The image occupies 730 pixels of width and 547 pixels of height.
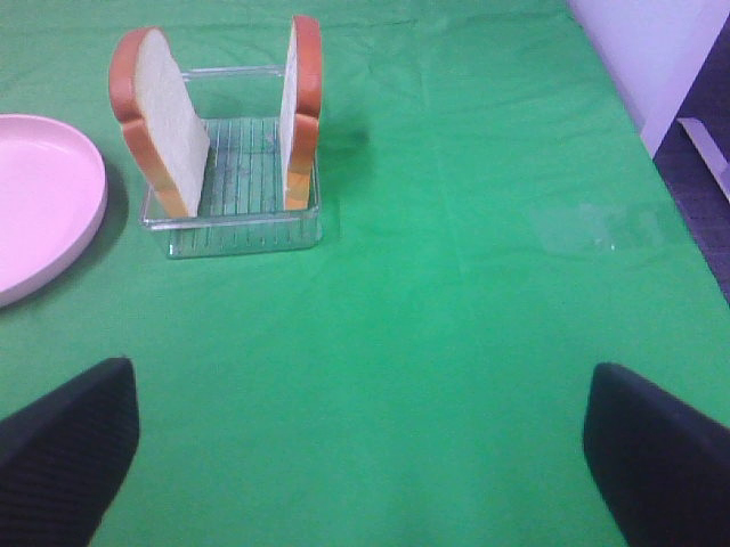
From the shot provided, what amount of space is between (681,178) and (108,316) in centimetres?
148.0

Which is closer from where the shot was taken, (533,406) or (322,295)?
(533,406)

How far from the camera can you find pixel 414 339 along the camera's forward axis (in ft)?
1.31

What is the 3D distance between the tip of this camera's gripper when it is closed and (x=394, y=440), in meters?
0.25

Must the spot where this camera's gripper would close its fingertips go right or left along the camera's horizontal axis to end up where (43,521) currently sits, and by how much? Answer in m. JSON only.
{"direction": "left", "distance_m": 0.044}

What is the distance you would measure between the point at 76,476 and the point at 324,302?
33.4 centimetres

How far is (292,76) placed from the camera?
16.64 inches

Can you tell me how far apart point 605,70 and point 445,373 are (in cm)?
40.7

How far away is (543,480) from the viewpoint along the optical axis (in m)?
0.34

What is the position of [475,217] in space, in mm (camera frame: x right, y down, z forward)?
(91, -30, 474)

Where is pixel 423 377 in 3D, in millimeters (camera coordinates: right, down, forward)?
(39, 83, 381)

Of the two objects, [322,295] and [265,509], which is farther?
[322,295]

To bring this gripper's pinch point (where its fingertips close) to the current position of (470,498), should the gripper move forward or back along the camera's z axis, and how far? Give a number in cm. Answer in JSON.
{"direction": "forward", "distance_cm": 21.2}

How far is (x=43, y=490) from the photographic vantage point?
81 millimetres

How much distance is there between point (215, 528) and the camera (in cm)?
32.7

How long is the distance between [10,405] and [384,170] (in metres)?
0.33

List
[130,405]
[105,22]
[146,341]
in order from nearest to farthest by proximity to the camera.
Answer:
[130,405], [146,341], [105,22]

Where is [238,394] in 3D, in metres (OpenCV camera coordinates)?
(-0.083, 0.093, 0.377)

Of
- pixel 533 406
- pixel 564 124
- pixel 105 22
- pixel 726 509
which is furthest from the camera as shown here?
pixel 105 22

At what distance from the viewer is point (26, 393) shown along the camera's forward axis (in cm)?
38.2

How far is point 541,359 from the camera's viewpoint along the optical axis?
1.273 ft

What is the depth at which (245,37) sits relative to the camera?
0.66 metres

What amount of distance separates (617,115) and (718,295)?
214 mm

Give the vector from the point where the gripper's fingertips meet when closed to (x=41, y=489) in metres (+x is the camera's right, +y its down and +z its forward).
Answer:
(-0.046, 0.002, -0.040)

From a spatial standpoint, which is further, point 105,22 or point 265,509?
point 105,22

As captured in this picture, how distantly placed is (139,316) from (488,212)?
28.5 cm

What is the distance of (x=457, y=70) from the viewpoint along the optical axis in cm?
60.9
